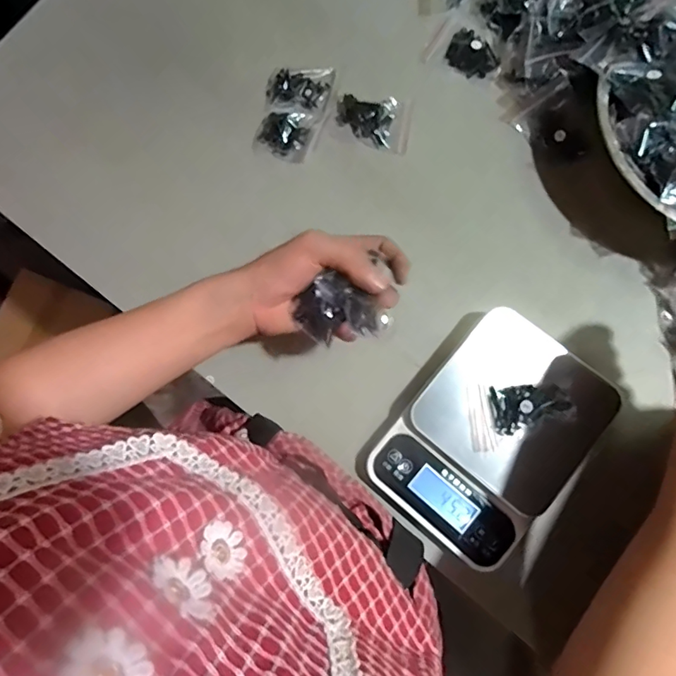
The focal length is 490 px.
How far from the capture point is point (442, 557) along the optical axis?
0.438 m

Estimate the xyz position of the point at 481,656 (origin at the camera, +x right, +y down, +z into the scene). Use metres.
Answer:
(0.259, 0.577, 0.890)

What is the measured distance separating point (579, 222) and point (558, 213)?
0.070ft

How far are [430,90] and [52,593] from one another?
52.6 cm

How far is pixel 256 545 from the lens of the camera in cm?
24.3

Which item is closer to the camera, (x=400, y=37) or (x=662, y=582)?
(x=662, y=582)

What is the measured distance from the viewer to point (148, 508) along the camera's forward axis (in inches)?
8.12

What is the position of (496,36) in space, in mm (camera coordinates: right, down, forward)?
(169, -321, 525)

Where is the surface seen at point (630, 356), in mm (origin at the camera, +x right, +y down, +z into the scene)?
(279, 17, 468)

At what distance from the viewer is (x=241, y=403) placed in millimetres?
481

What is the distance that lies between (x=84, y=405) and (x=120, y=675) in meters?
0.240

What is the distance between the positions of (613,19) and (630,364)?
0.311 meters

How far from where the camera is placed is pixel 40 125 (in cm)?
55.7

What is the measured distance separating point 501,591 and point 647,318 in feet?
0.945

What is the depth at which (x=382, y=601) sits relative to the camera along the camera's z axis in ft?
0.932

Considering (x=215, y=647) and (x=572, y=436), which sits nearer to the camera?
(x=215, y=647)

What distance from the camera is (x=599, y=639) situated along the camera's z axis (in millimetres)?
296

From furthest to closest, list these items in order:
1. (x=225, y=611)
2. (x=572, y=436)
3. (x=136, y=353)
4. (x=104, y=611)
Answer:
1. (x=572, y=436)
2. (x=136, y=353)
3. (x=225, y=611)
4. (x=104, y=611)

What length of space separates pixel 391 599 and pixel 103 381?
0.246 meters

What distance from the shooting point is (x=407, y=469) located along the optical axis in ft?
1.432

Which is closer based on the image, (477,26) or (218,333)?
(218,333)

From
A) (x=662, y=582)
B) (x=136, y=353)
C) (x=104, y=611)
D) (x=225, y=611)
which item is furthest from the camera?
(x=136, y=353)

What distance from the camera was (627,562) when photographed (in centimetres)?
31.1
